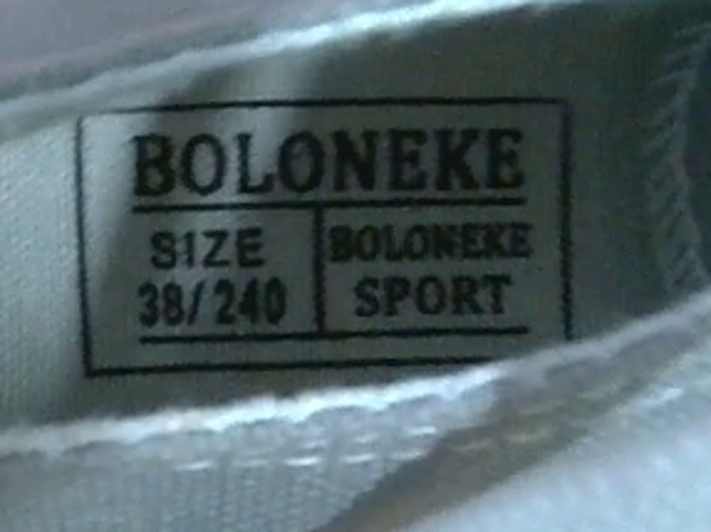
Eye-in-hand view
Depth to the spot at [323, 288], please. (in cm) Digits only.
11
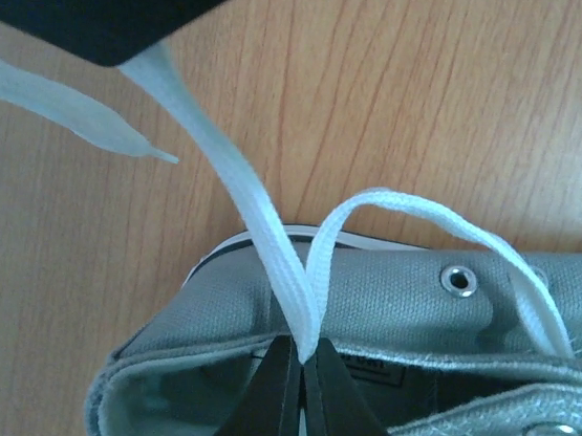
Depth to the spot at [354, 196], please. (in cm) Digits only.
14
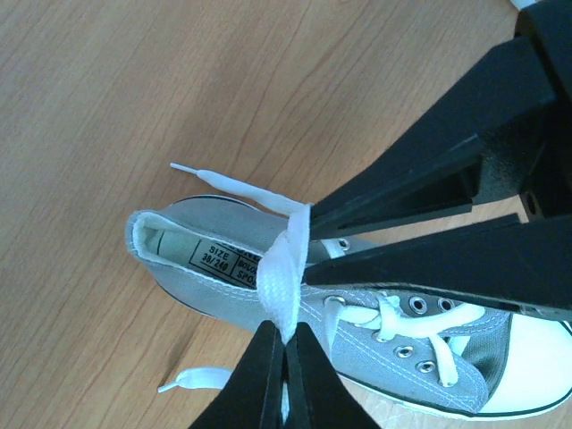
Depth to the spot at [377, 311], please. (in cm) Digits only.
15
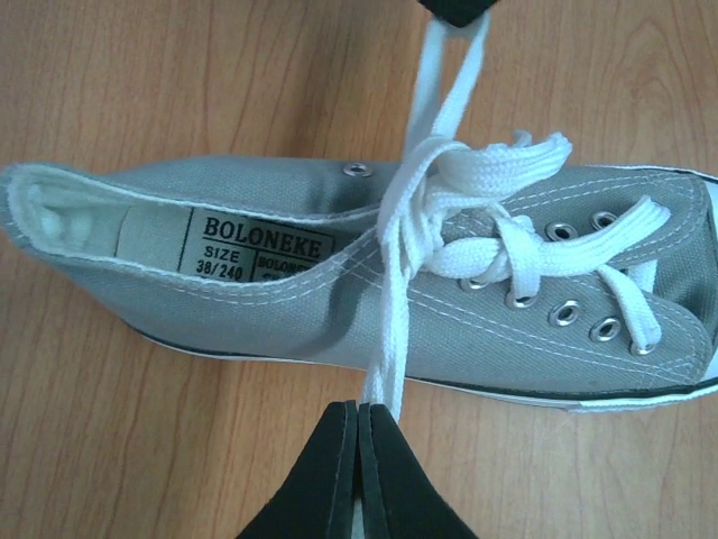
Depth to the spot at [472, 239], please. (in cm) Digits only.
11
